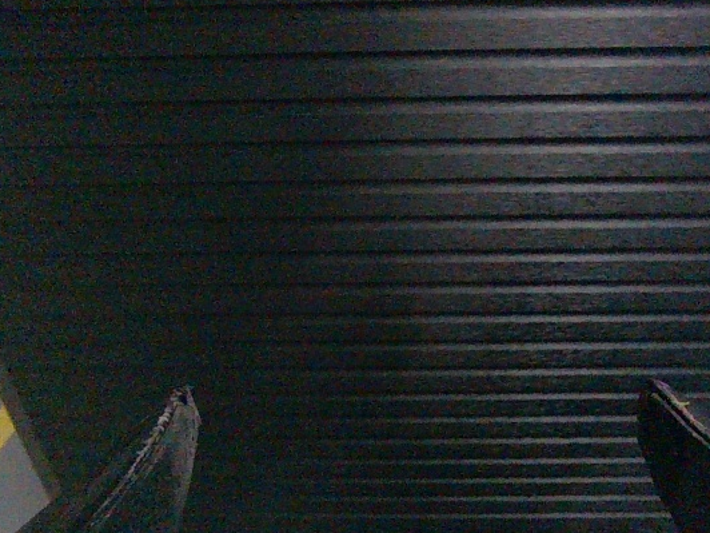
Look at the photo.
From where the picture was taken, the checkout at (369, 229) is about 312 mm away.
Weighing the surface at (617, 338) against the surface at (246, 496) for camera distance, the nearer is the surface at (617, 338).
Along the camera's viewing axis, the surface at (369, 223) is 312 mm out.
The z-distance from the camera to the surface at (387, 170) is 297 mm.
